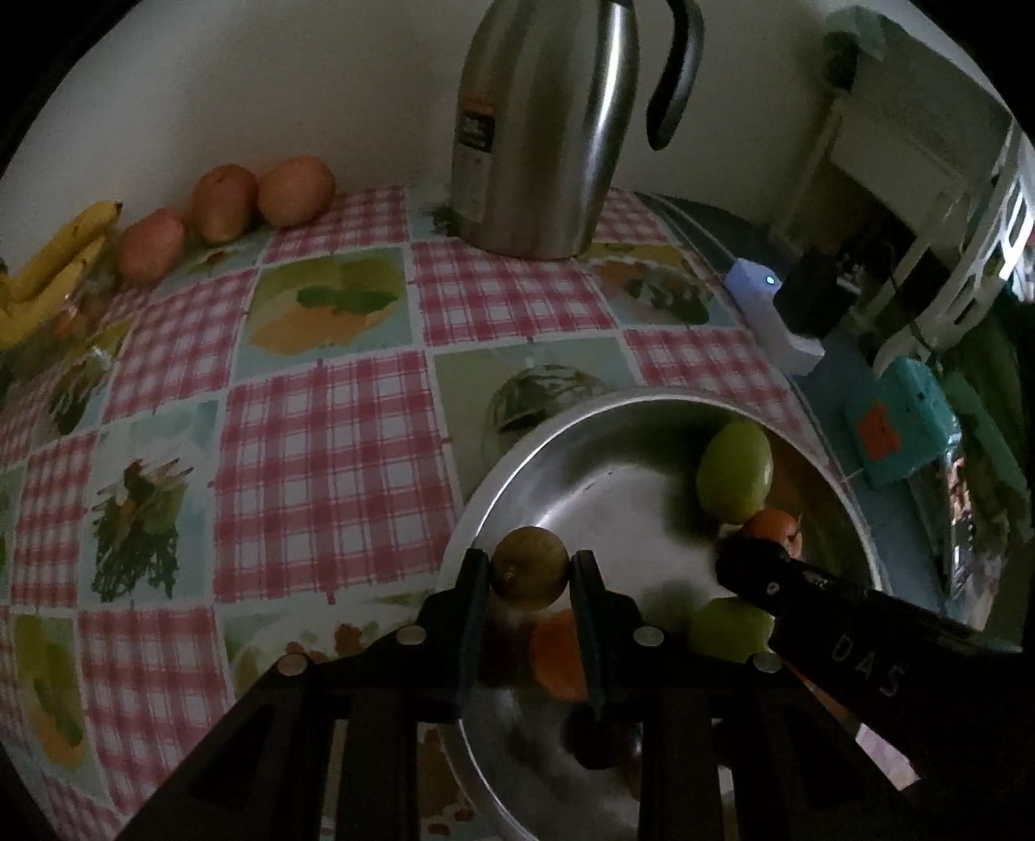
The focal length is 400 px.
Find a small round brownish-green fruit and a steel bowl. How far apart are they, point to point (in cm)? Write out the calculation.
Small round brownish-green fruit: pixel (530, 559), depth: about 11.1 cm
Steel bowl: pixel (605, 474), depth: about 18.7 cm
Offset across the image: about 4.2 cm
Depth offset = 18.7 - 11.1 = 7.6 cm
Distance = sqrt(offset across the image^2 + depth offset^2) = sqrt(4.2^2 + 7.6^2) = 8.7 cm
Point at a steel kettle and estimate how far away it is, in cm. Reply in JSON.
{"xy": [508, 196], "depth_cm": 23.5}
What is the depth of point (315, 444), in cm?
17.8
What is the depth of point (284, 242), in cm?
25.5
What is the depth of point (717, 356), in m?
0.26
